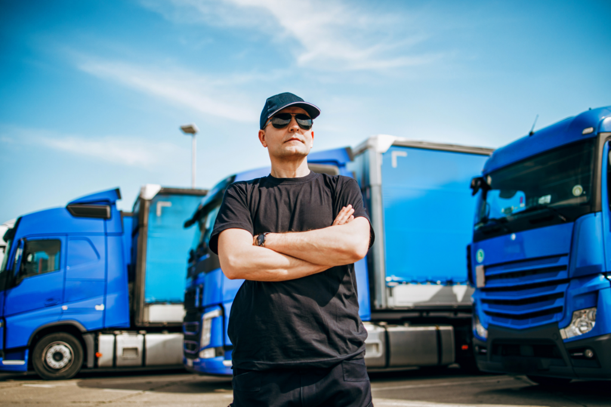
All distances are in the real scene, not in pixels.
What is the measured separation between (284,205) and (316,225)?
0.53ft

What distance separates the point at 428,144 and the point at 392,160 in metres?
0.72

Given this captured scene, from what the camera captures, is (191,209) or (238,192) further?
(191,209)

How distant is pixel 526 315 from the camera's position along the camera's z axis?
16.8 feet

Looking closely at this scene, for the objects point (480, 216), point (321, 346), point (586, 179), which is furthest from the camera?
point (480, 216)

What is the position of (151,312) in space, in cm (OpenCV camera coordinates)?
(-277, 196, 869)

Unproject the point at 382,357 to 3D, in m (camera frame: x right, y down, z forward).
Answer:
(1.16, 2.31, 7.23)

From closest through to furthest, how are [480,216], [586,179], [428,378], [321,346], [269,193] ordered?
[321,346] → [269,193] → [586,179] → [480,216] → [428,378]

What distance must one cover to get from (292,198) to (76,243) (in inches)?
296

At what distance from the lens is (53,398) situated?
6.07 m

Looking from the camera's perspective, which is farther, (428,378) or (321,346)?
(428,378)

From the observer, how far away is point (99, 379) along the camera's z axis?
8.42 m

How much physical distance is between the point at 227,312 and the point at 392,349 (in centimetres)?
275

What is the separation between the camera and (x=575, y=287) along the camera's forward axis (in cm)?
461

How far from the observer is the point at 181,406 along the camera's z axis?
5457mm

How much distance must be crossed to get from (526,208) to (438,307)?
2597mm

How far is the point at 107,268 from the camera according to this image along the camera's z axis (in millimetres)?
8477

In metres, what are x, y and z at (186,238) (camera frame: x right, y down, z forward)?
(-2.24, 0.66, 9.07)

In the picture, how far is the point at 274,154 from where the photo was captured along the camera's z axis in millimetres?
2133

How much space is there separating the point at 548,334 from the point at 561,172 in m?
1.71

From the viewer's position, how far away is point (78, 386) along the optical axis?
729 centimetres

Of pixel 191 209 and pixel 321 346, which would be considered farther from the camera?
pixel 191 209

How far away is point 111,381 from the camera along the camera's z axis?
26.5 ft
